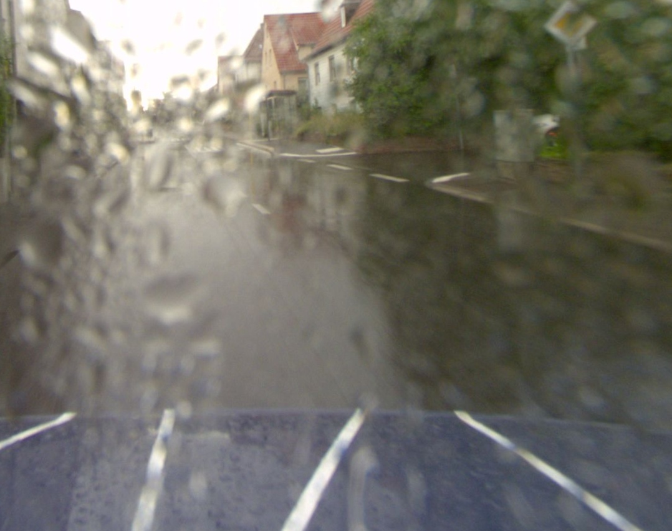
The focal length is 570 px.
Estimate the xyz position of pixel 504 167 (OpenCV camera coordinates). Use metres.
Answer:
(3.08, -1.99, 12.29)

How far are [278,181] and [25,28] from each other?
23.5ft

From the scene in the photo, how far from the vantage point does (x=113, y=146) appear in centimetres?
3022

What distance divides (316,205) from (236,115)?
46.3 metres

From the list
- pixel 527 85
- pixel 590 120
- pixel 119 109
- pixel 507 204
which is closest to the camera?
pixel 590 120

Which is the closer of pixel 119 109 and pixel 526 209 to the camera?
pixel 526 209

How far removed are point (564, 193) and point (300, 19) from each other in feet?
125

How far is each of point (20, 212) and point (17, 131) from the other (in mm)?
1986

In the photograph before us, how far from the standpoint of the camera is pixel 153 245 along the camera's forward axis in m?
7.38

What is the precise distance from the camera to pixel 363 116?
22.8 meters

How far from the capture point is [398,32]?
2012 centimetres

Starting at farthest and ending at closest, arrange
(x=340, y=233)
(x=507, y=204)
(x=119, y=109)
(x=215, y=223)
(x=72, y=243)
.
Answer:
1. (x=119, y=109)
2. (x=507, y=204)
3. (x=215, y=223)
4. (x=340, y=233)
5. (x=72, y=243)

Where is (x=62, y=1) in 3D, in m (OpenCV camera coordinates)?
(-8.62, -8.24, 15.56)

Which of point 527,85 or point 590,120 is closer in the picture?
point 590,120

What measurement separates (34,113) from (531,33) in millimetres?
15513

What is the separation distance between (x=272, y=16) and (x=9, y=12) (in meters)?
37.2

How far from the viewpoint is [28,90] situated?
11.7 m

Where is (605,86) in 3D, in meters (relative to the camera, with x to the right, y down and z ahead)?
(3.92, -2.79, 9.70)

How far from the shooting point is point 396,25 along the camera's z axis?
20307 millimetres

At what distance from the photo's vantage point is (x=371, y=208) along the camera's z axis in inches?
835

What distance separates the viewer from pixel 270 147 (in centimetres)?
2512

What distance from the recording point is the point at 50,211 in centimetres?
967
